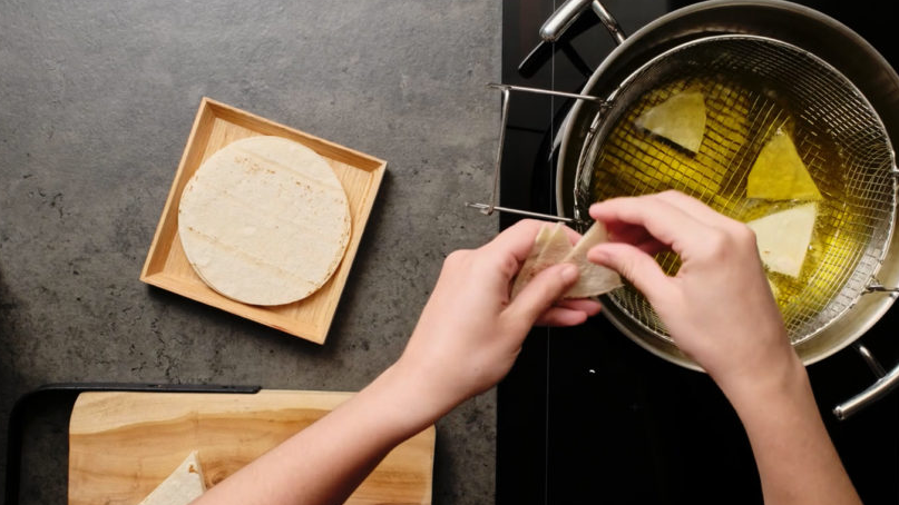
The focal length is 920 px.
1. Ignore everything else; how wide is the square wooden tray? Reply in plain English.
176 millimeters
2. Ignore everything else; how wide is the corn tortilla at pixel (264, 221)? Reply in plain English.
151 millimeters
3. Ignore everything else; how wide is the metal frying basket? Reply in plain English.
252 millimeters
